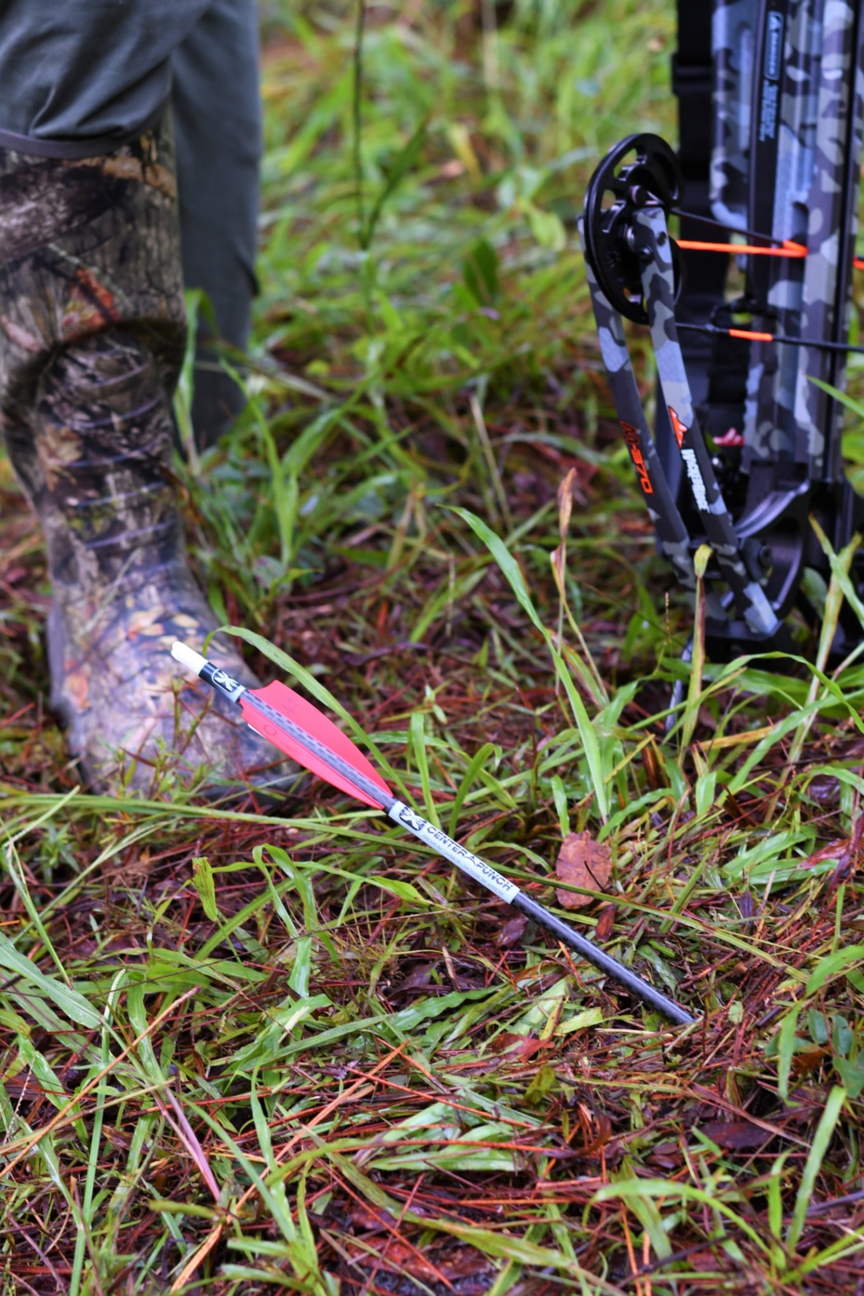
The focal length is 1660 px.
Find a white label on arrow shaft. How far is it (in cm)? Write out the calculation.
Location: (454, 852)
Endpoints: (390, 806), (514, 897)
Apparent size = √((514 − 390)² + (897 − 806)²) = 154 px
Actual size ≈ 8.5 cm
Depth = focal length × actual size / apparent size = 1660 × 8.5 / 154 = 91.6 cm
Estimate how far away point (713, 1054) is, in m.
0.875
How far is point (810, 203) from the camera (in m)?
1.070
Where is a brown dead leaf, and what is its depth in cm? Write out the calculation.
Location: (582, 867)
Endpoints: (575, 907), (587, 832)
Apparent size = √((587 − 575)² + (907 − 832)²) = 76 px
Actual size ≈ 4.5 cm
Depth = focal length × actual size / apparent size = 1660 × 4.5 / 76 = 98.3 cm
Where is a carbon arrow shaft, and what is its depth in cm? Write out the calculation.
Location: (435, 837)
Endpoints: (175, 643), (692, 1024)
Apparent size = √((692 − 175)² + (1024 − 643)²) = 642 px
Actual size ≈ 35.6 cm
Depth = focal length × actual size / apparent size = 1660 × 35.6 / 642 = 92.0 cm
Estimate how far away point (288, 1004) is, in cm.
92.6
